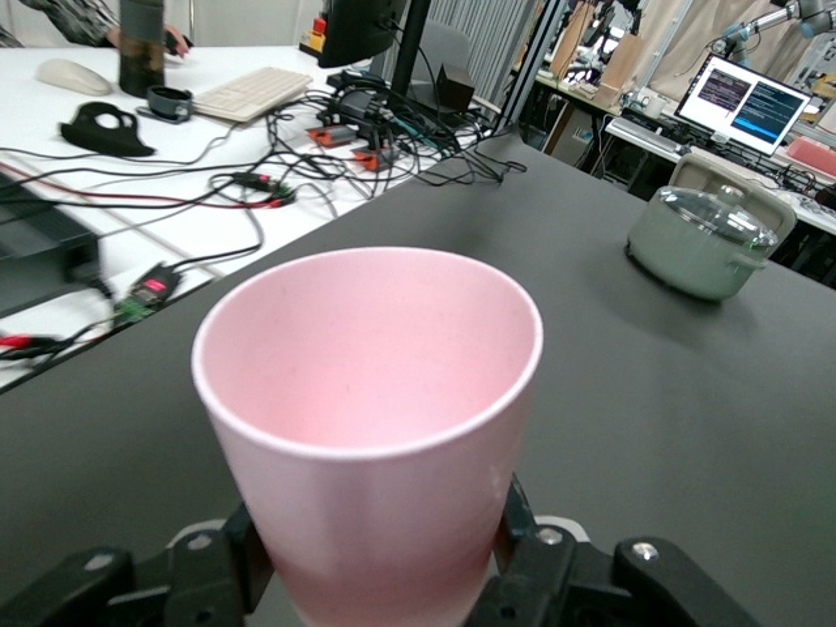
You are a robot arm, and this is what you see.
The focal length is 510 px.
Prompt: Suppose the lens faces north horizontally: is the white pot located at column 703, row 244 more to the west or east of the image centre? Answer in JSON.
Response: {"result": "east"}

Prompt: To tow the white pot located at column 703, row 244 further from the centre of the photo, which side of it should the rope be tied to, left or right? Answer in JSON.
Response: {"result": "right"}

